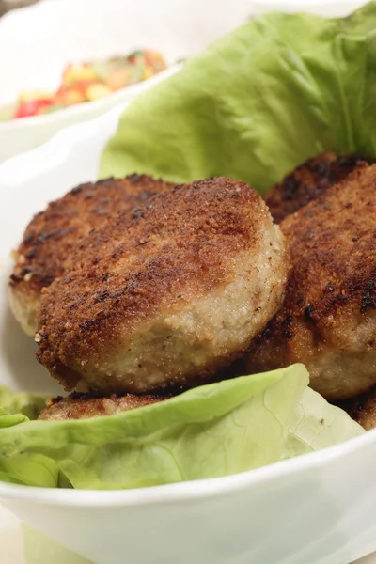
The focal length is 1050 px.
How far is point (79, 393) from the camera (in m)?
0.27
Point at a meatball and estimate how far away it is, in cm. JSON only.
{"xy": [165, 292], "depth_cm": 26.0}
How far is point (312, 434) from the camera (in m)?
0.25
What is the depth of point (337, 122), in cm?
35.4
